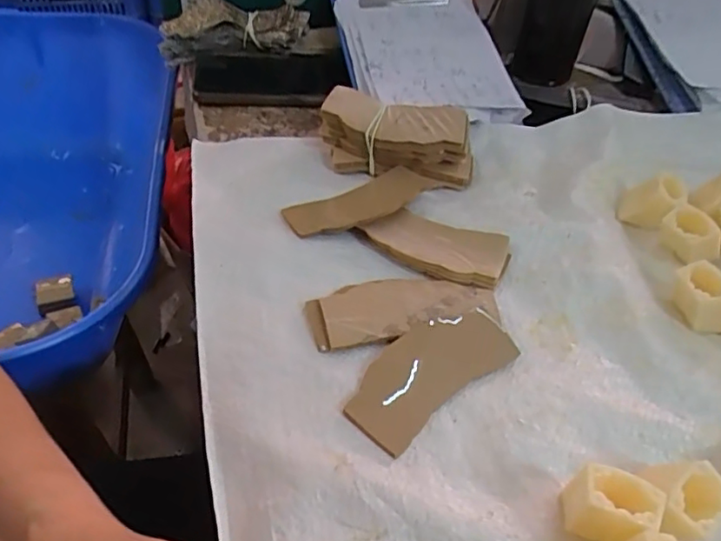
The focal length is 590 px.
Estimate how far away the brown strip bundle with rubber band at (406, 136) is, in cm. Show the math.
Endpoints: (321, 127), (470, 145)
Actual span ≈ 12.1 cm
Span in pixels = √((470 − 321)² + (145 − 127)²) = 150 px
Depth = focal length × actual span / span in pixels = 590 × 12.1 / 150 = 47.6 cm
